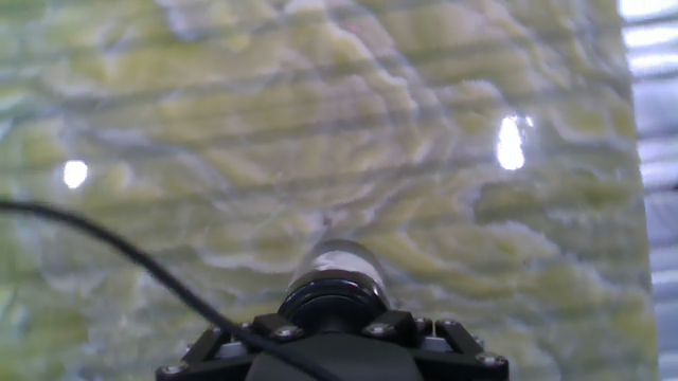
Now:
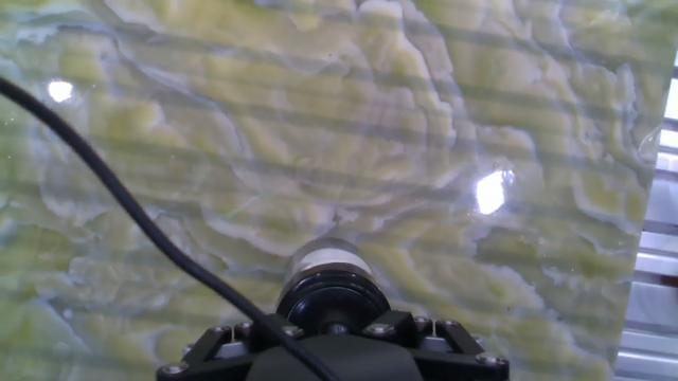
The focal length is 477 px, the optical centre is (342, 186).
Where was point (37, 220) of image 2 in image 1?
[48, 304]
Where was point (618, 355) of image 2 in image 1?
[652, 279]
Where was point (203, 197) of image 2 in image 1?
[193, 238]
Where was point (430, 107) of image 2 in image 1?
[384, 85]
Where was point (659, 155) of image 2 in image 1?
[629, 60]
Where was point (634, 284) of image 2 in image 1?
[646, 201]
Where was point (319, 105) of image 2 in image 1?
[275, 117]
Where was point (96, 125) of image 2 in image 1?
[74, 199]
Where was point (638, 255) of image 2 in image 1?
[642, 170]
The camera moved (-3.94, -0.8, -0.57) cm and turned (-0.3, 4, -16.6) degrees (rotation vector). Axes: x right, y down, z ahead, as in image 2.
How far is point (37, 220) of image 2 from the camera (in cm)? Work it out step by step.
In image 1: (48, 304)
Lens distortion: small
Corrected for the turn = (48, 304) rotated by (0.3, -4, 16.6) degrees = (-22, 209)
Parallax in x = -22 - 37 = -59 px
Pixels from centre = -22 - 342 = -364 px
Depth = (focal length * move right - pixels from centre * move ahead) / parallax = (477 * (-3.94) - (-364) * (-0.57)) / (-59) = (-1879.38 - 207.48) / (-59) = -2086.86 / (-59) = 35.4 cm
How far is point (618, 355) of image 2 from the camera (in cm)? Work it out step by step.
In image 1: (652, 279)
Lens distortion: small
Corrected for the turn = (652, 279) rotated by (0.3, -4, 16.6) degrees = (570, 349)
Parallax in x = 570 - 618 = -48 px
Pixels from centre = 570 - 342 = 228 px
Depth = (focal length * move right - pixels from centre * move ahead) / parallax = (477 * (-3.94) - 228 * (-0.57)) / (-48) = (-1879.38 - (-129.96)) / (-48) = -1749.42 / (-48) = 36.4 cm
